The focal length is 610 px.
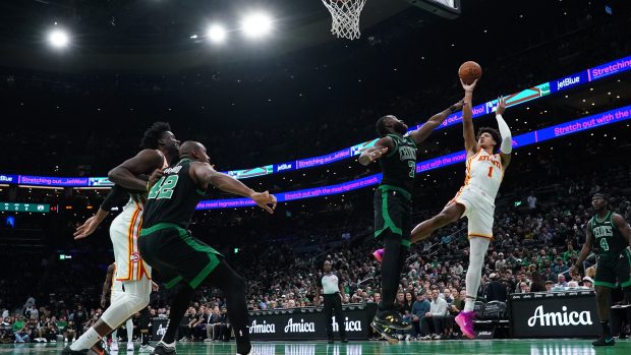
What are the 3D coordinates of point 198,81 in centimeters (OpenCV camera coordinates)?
(-767, -630, 4009)

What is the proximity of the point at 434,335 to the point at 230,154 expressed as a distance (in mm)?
31372

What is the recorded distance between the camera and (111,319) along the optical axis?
217 inches

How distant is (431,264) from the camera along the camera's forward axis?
2198cm

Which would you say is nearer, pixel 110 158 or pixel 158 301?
pixel 158 301

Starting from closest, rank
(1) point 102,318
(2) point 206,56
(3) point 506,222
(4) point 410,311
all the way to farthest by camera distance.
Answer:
(1) point 102,318
(4) point 410,311
(3) point 506,222
(2) point 206,56

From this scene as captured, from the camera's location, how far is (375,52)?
35.0 m

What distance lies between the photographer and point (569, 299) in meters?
11.6

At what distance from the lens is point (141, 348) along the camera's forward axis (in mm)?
13984

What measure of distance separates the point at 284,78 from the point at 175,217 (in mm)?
34969

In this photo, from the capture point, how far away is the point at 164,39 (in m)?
36.0

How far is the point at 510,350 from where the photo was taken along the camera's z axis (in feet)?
24.4

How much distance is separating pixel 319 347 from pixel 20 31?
29600 mm

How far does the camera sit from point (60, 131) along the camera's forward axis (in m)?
44.8

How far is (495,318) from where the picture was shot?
43.3 feet

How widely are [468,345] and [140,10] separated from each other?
26261 mm

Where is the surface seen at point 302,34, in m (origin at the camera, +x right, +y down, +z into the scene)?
(-0.72, -8.17, 34.66)

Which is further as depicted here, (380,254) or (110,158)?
(110,158)

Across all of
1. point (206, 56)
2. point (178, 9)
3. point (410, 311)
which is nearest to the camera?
point (410, 311)

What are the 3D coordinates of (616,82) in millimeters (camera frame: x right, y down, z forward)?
(13940, -4387, 28219)

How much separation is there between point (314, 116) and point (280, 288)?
1739 centimetres

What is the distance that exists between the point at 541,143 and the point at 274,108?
20.1 meters

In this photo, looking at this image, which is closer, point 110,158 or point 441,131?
point 441,131
